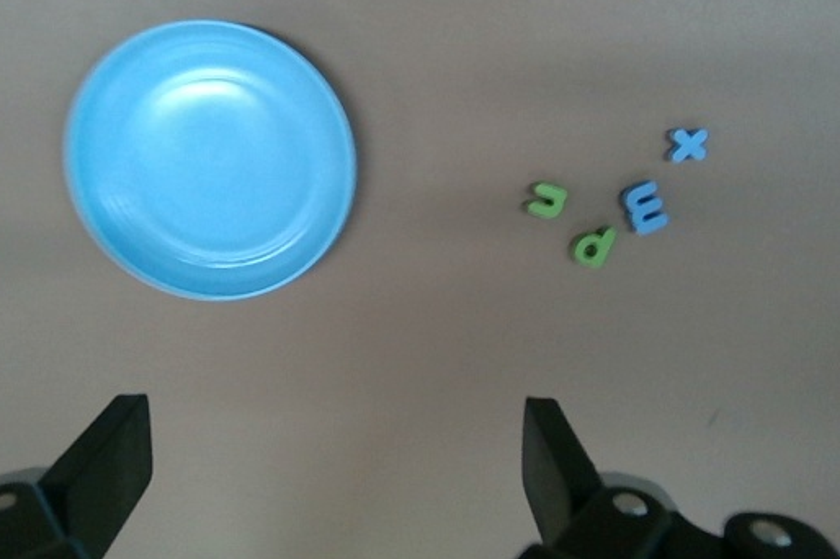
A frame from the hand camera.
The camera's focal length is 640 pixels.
How should I move, left or right, to get my gripper in line with the blue plate at (213, 157)?
Answer: left
Does the hand have to go higher or lower in its camera image to point at the blue plate at (213, 157)?
Answer: up
Depth estimate for the blue plate at (213, 157), please. (in inches) Just the number.
Answer: 18.1
